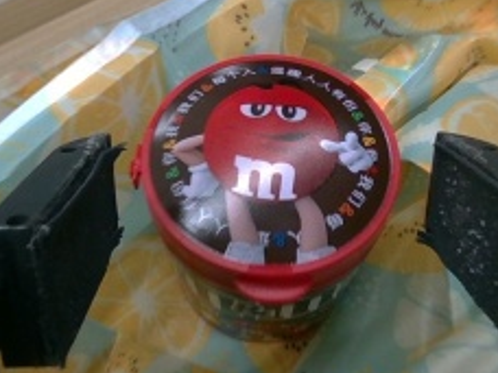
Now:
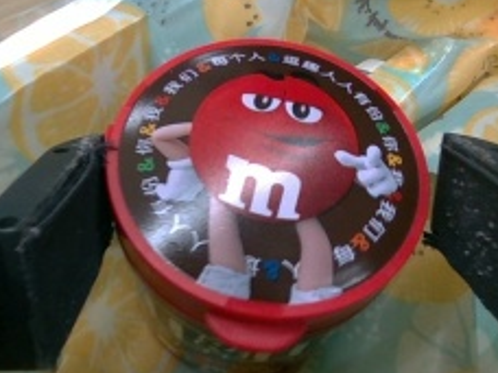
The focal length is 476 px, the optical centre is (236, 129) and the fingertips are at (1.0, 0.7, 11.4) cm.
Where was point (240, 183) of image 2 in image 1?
[247, 176]
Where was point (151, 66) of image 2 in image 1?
[167, 89]
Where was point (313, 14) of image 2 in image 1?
[311, 22]
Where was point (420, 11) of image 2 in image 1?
[413, 9]
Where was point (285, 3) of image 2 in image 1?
[277, 22]
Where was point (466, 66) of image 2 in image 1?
[450, 60]
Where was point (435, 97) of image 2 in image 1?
[423, 90]
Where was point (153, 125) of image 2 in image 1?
[174, 140]
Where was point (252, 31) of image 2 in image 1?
[250, 49]
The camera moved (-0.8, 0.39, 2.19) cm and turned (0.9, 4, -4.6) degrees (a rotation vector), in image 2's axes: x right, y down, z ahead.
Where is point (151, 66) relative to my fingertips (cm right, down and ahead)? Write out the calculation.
Match in image 1: (167, 89)
Lens distortion: small
Corrected for the turn = (167, 89) rotated by (-0.9, -4, 4.6) degrees = (136, 89)
Parallax in y = 89 − 66 = 23 px
Pixels from centre = 89 − 129 = -40 px
Depth = (focal length × move down − pixels from centre × move ahead) ÷ parallax = (476 × 0.39 − (-40) × 2.19) ÷ 23 = (185.64 − (-87.6)) ÷ 23 = 273.24 ÷ 23 = 11.9 cm
Right of the camera = (x − centre x) × depth ÷ focal length = (151 − 236) × 11.9 ÷ 476 = -2.1 cm
Down from the camera = (y − centre y) × depth ÷ focal length = (66 − 129) × 11.9 ÷ 476 = -1.6 cm
Offset = (right, down, depth) − fingertips = (-2.1, -1.6, 11.9) − (1.0, 0.7, 11.4) = (-3.1, -2.3, 0.5) cm
Would closing now pinch that exact spot? no
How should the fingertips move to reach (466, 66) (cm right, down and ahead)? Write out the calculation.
Match in image 1: (450, 60)
Lens distortion: small
Corrected for the turn = (450, 60) rotated by (-0.9, -4, 4.6) degrees = (415, 85)
Parallax in x = 415 − 466 = -51 px
Pixels from centre = 415 − 236 = 179 px
Depth = (focal length × move right − pixels from centre × move ahead) ÷ parallax = (476 × (-0.8) − 179 × 2.19) ÷ (-51) = (-380.8 − 392.01) ÷ (-51) = -772.81 ÷ (-51) = 15.2 cm
Right of the camera = (x − centre x) × depth ÷ focal length = (466 − 236) × 15.2 ÷ 476 = 7.3 cm
Down from the camera = (y − centre y) × depth ÷ focal length = (66 − 129) × 15.2 ÷ 476 = -2.0 cm
Offset = (right, down, depth) − fingertips = (7.3, -2.0, 15.2) − (1.0, 0.7, 11.4) = (6.3, -2.7, 3.8) cm
Would closing now pinch that exact spot? no
